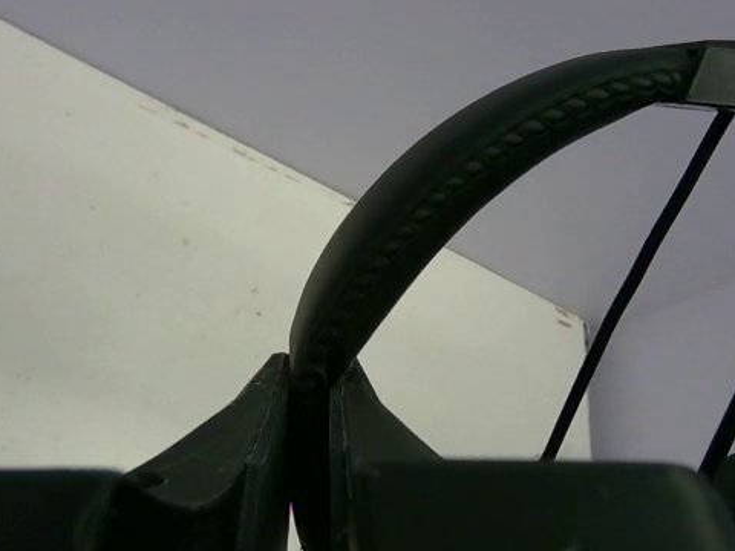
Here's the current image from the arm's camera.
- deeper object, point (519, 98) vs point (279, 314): point (279, 314)
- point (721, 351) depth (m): 0.810
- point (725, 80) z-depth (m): 0.117
